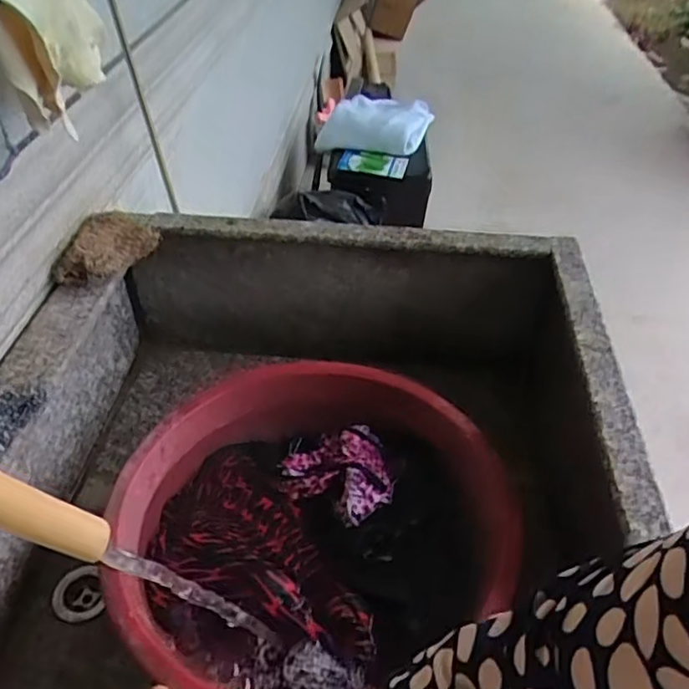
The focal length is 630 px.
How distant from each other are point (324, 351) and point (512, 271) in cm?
30.3

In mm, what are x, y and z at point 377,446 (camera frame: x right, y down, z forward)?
(36, 112, 693)

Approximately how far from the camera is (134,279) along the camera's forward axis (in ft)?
2.79

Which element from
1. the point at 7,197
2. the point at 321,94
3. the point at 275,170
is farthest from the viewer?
the point at 321,94

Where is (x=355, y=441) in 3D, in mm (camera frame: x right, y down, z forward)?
(12, 106, 689)

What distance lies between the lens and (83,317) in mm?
652

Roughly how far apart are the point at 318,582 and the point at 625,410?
12.46 inches

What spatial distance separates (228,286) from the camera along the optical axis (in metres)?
0.85

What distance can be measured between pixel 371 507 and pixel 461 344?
1.247 ft

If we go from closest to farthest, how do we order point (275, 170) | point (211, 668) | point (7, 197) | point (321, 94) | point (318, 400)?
point (211, 668) → point (7, 197) → point (318, 400) → point (275, 170) → point (321, 94)

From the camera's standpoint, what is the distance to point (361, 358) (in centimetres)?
96.3

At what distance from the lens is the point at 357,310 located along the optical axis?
877 millimetres

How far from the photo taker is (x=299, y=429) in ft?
2.36

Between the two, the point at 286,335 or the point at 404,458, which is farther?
the point at 286,335

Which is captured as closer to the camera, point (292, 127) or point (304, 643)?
point (304, 643)

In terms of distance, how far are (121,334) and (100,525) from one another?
0.55 m

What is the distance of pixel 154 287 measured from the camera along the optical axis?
2.792 ft

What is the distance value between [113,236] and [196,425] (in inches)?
9.00

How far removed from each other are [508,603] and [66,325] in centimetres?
49.9

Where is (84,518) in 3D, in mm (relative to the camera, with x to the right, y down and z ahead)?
(-132, 89, 321)

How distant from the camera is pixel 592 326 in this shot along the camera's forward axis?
2.149 feet

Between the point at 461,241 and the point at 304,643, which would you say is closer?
the point at 304,643

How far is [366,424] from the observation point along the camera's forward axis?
27.74 inches
